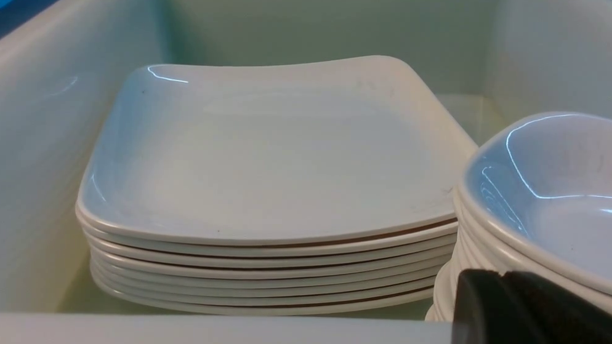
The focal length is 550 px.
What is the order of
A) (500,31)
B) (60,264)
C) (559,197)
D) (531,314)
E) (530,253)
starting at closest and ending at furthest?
(531,314), (530,253), (559,197), (60,264), (500,31)

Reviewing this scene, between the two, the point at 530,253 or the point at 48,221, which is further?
the point at 48,221

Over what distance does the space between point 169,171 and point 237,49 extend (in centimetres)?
23.3

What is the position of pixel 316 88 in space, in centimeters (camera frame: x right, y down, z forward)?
(0.9, -7.0, 46.5)

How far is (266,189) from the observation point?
340mm

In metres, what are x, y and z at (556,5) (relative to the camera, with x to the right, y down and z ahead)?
(0.188, -0.126, 0.423)

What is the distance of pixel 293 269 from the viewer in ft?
0.944

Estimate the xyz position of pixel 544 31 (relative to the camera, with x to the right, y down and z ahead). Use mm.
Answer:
(186, -110, 439)

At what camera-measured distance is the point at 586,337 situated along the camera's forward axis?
0.290 ft

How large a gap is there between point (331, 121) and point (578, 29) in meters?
0.181

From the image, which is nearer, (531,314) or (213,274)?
(531,314)

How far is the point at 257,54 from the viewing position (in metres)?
0.557

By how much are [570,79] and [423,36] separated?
0.580 feet

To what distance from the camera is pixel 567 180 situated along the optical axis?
9.75 inches

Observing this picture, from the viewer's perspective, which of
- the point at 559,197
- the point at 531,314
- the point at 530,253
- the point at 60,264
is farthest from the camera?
the point at 60,264

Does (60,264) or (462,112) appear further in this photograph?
(462,112)

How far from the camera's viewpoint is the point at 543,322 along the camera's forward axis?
9.4 centimetres

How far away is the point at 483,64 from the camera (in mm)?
554

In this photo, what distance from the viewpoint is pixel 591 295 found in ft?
0.569

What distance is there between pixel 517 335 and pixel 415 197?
0.238m

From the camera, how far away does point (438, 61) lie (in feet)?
1.820

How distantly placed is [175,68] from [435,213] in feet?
0.954

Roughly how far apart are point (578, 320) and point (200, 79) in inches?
16.67
